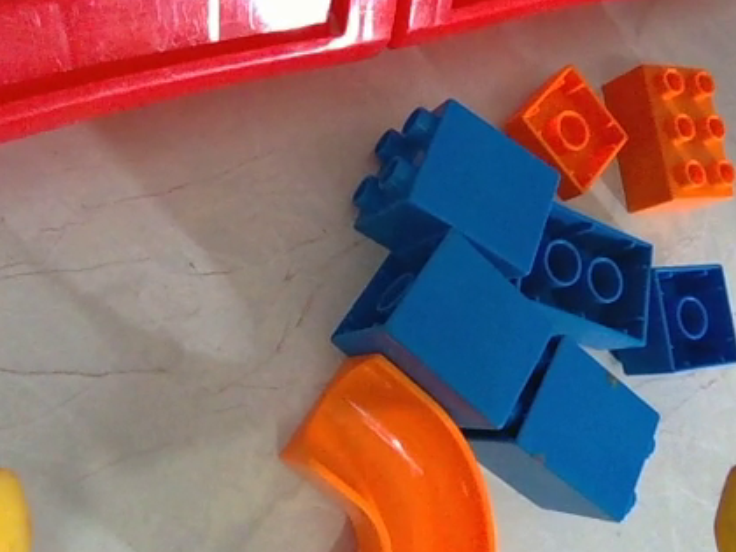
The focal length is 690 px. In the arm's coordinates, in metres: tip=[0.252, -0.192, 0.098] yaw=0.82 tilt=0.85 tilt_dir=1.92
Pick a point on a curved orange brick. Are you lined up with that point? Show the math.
Curved orange brick: at (402, 516)
Where the gripper would land if lowered straight down: (213, 481)
Error right in the image ≈ 0.042 m
Error up in the image ≈ -0.009 m
Image right, in the arm's axes = (cos(yaw), sin(yaw)) = (cos(0.82), sin(0.82)) = (0.682, 0.731)
Image up, in the arm's axes = (-sin(yaw), cos(yaw)) = (-0.731, 0.682)
Move = error right × image right + error up × image up = 0.042 × (0.682, 0.731) + (-0.009) × (-0.731, 0.682) = (0.035, 0.025) m
New position = tip + move = (0.252, -0.192) + (0.035, 0.025) = (0.287, -0.167) m
Length of the move = √(0.035² + 0.025²) = 0.043 m
Lined up (within 0.02 m)? 0.043 ≥ 0.02, so no
